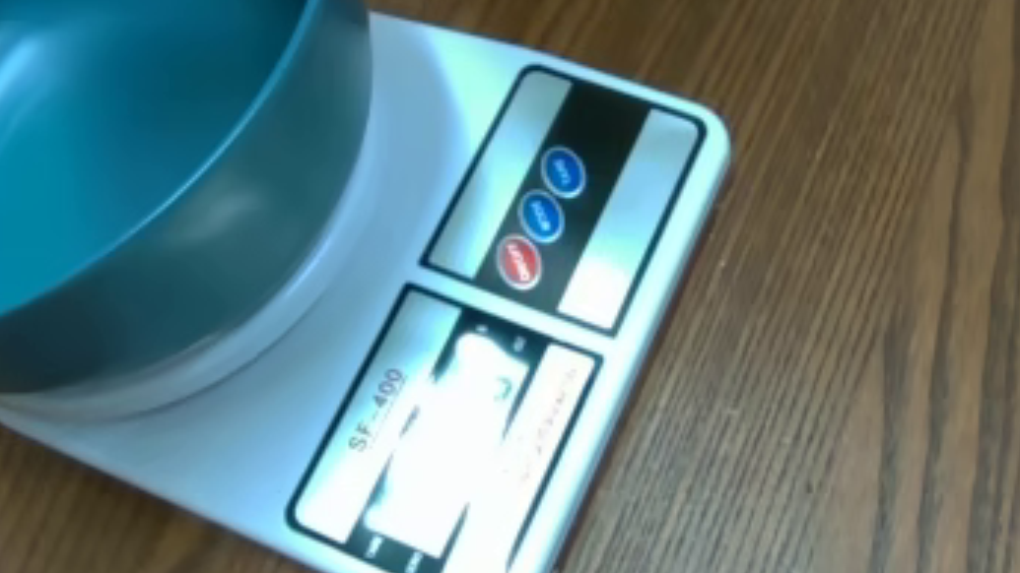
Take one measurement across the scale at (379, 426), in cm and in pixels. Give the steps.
True size ≈ 14.9 cm
Opposite edges: (244, 532), (467, 36)
Apparent size = √((467 − 244)² + (532 − 36)²) = 544 px
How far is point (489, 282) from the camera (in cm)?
24.8
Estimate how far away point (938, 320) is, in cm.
24.6
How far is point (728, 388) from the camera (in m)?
0.248
